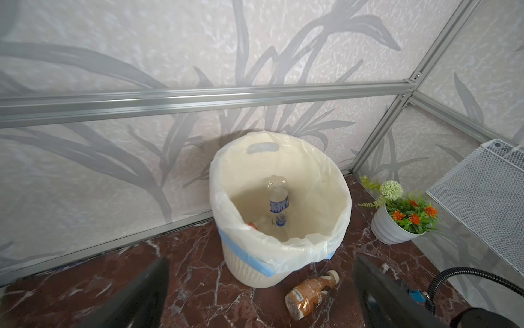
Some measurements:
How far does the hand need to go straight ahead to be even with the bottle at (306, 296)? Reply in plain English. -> The fingertips would draw level with the bottle at (306, 296) after a forward move of 7.7 inches.
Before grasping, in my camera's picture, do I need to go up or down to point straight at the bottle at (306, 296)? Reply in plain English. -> In the camera picture, the vertical way to aim at the bottle at (306, 296) is down.
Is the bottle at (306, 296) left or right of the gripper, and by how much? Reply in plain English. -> The off-center distance of the bottle at (306, 296) from the gripper centerline is 4.4 inches right.
